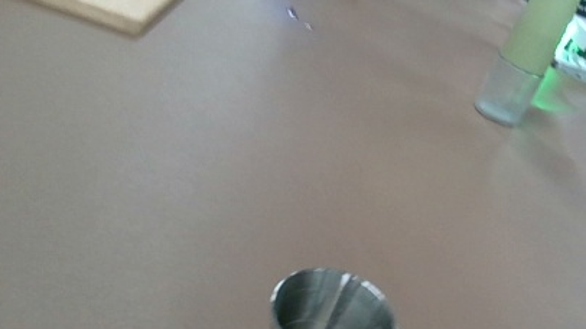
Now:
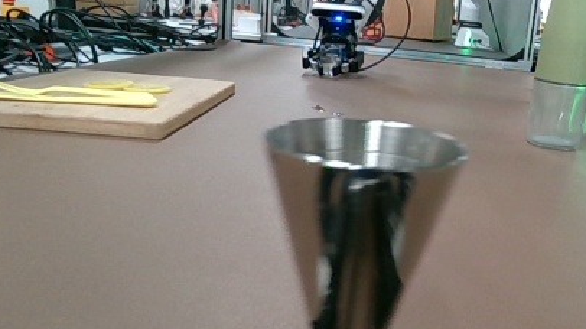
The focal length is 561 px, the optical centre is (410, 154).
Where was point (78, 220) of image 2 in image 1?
[67, 146]
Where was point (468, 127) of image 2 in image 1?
[426, 73]
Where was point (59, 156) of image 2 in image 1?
[41, 44]
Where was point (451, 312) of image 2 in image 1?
hidden
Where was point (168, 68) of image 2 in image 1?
out of view
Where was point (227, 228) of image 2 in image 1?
[197, 181]
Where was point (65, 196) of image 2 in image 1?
[52, 110]
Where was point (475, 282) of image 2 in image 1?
[389, 281]
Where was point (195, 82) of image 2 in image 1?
out of view
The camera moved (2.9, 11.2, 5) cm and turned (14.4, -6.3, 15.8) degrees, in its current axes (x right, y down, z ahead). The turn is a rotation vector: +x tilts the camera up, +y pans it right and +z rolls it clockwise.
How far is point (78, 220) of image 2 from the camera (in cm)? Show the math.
Match in image 1: (67, 146)
Lens distortion: small
With the camera's turn undone = (67, 146) rotated by (-14.4, 6.3, -15.8) degrees = (162, 370)
Shift in y = 370 − 220 = 150 px
Pixels from centre = 370 − 154 = 216 px
Depth = (focal length × move down − pixels from centre × move ahead) ÷ shift = (561 × 11.2 − 216 × 5) ÷ 150 = (6283.2 − 1080) ÷ 150 = 5203.2 ÷ 150 = 34.7 cm
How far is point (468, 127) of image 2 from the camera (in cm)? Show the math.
Match in image 1: (426, 73)
Lens distortion: small
With the camera's turn undone = (426, 73) rotated by (-14.4, 6.3, -15.8) degrees = (484, 203)
Shift in y = 203 − 127 = 76 px
Pixels from centre = 203 − 154 = 49 px
Depth = (focal length × move down − pixels from centre × move ahead) ÷ shift = (561 × 11.2 − 49 × 5) ÷ 76 = (6283.2 − 245) ÷ 76 = 6038.2 ÷ 76 = 79.5 cm
